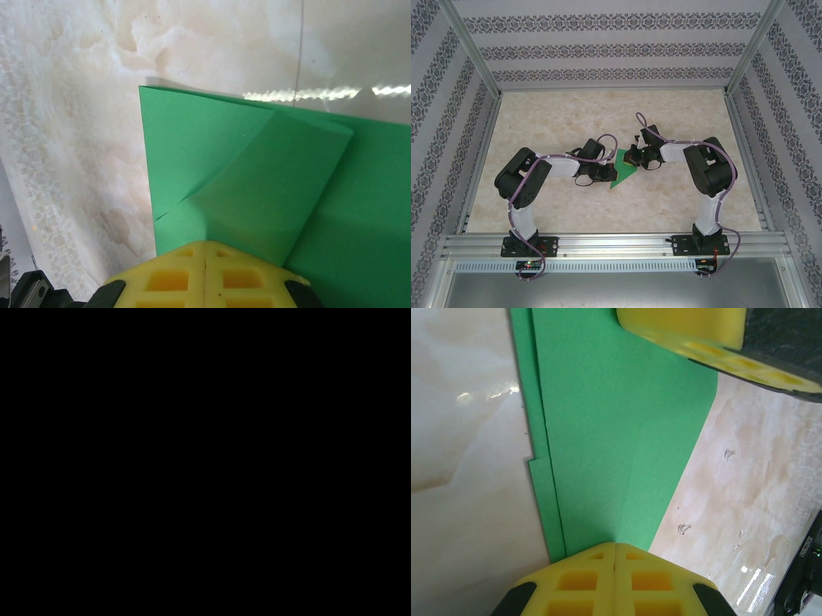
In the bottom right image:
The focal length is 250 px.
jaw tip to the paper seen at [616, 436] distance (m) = 0.04
